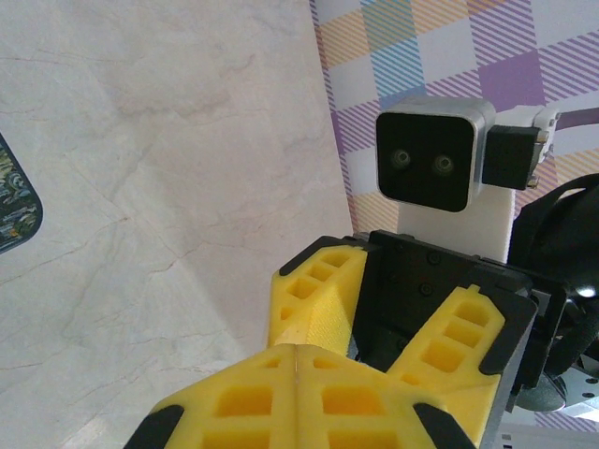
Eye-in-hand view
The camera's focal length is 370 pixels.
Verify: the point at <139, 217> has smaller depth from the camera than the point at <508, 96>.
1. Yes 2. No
1.
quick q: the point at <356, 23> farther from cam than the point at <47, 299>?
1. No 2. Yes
2.
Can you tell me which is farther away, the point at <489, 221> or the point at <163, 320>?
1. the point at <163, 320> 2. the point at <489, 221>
1.
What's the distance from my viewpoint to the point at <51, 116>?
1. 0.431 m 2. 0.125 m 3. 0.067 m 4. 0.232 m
4.
